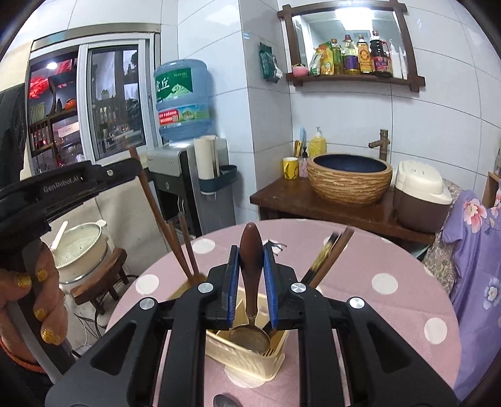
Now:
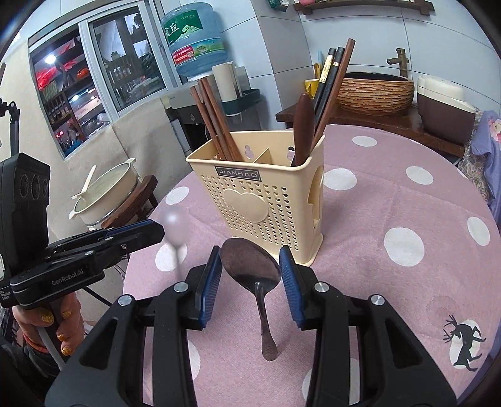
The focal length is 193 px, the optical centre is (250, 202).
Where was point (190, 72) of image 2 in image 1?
[172, 137]
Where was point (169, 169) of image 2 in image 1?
[139, 231]
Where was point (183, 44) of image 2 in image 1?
[170, 106]
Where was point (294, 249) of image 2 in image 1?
[258, 372]
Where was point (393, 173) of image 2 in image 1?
[358, 284]
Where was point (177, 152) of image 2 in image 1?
[148, 215]
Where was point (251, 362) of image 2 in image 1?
out of view
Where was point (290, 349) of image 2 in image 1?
out of view
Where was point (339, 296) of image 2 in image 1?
on the gripper
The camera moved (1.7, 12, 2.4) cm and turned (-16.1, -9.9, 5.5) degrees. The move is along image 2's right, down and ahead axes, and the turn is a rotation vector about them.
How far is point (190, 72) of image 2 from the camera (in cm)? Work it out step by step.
Same point in image 1: (172, 137)
Lens distortion: too large to triangulate
Depth ~ 72.6 cm
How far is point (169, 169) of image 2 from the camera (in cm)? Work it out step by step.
Same point in image 1: (139, 231)
Lens distortion: too large to triangulate
Depth ~ 102.8 cm
